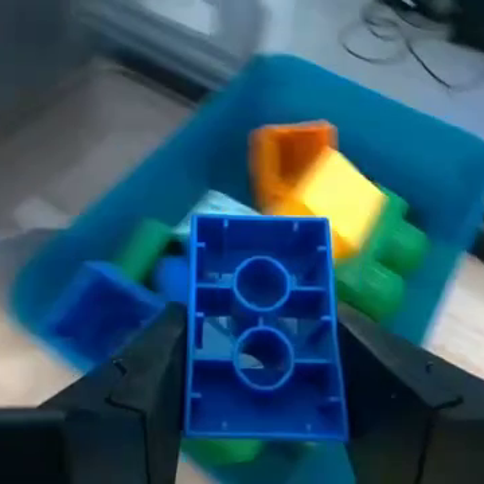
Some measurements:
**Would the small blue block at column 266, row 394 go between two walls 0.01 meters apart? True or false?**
False.

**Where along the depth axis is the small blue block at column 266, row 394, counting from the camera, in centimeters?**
8.8 centimeters.

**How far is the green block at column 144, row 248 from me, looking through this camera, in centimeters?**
18.0 centimeters.

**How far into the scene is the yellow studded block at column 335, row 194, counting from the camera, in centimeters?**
17.5 centimeters.

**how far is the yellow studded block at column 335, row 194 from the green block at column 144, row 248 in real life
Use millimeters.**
80 millimeters.

